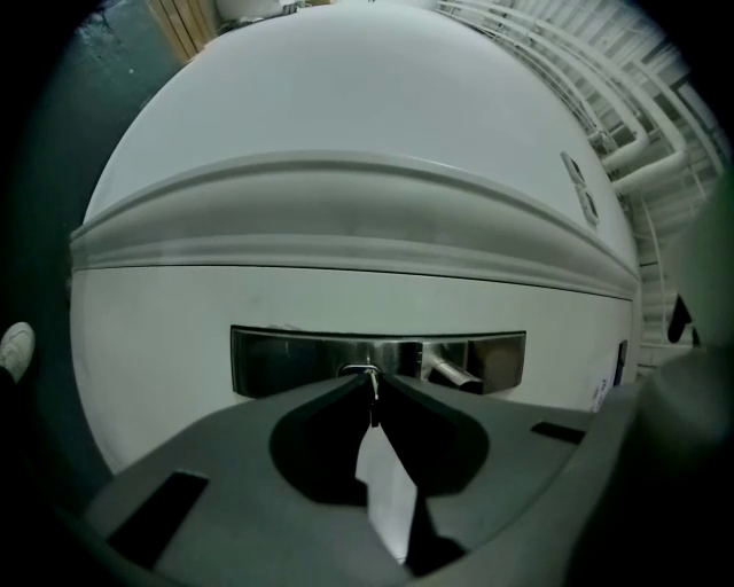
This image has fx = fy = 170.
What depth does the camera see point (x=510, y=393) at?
16.8 centimetres
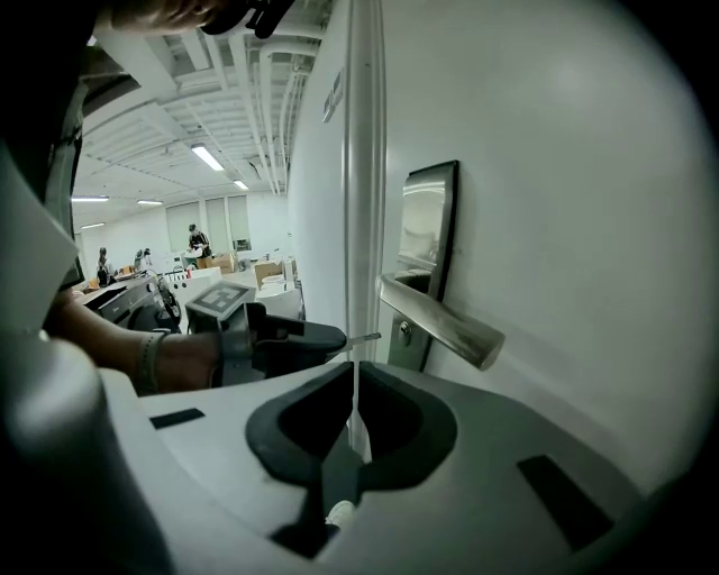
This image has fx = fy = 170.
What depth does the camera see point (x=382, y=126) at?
21.4 centimetres
